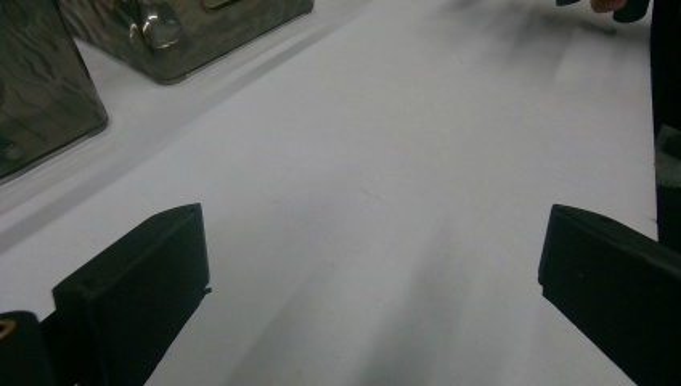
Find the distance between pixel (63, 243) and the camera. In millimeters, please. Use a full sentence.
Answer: From the viewpoint of this photo, pixel (63, 243) is 134 millimeters away.
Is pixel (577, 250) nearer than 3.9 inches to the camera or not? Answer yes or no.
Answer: Yes
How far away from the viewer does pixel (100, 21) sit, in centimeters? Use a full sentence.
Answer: The depth of pixel (100, 21) is 19.3 centimeters.
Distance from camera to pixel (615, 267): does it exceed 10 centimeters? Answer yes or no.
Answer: No
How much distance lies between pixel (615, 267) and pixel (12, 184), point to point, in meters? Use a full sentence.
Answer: The vector from pixel (615, 267) to pixel (12, 184) has a length of 0.210 meters.
